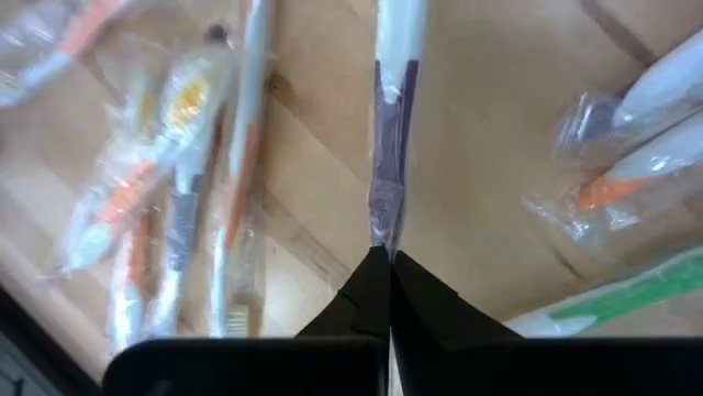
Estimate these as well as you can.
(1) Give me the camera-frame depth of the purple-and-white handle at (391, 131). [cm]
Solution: ~10.6 centimetres
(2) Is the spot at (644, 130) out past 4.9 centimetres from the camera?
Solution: yes
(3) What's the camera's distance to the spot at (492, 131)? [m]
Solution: ~0.112 metres
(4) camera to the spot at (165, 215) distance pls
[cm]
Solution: ~17.3 centimetres
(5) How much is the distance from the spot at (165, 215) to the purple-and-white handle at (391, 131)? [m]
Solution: ~0.126 metres
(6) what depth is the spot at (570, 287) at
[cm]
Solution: ~11.9 centimetres
